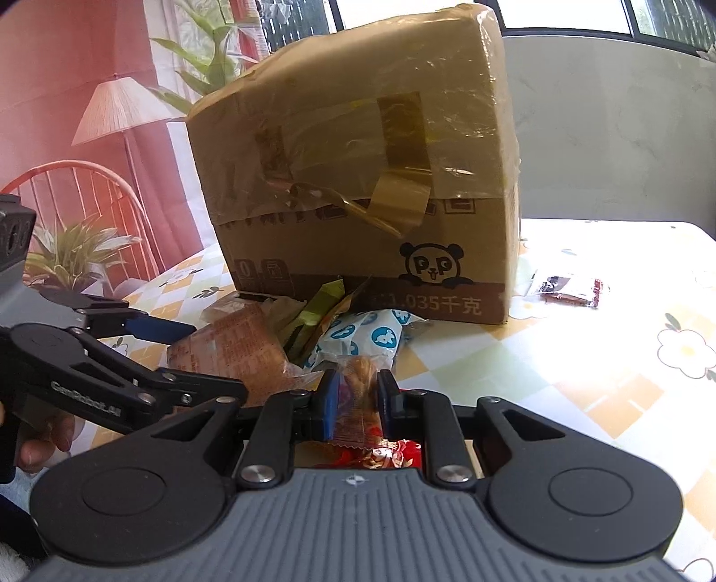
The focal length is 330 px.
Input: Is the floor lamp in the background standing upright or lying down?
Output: Standing upright
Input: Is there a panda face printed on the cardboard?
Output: Yes, there is
Input: For my depth test, please say which of pixel 236,183 and the worktop at 582,358 is the farther object.
Output: Pixel 236,183.
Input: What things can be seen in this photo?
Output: A cardboard box, several small wrapped packets, a patterned tablecloth, two grippers, part of a hand, a lamp, a chair and some plants.
Input: What depth would a depth sensor at the camera report for pixel 500,250? A rough figure will do.
Output: ~21 cm.
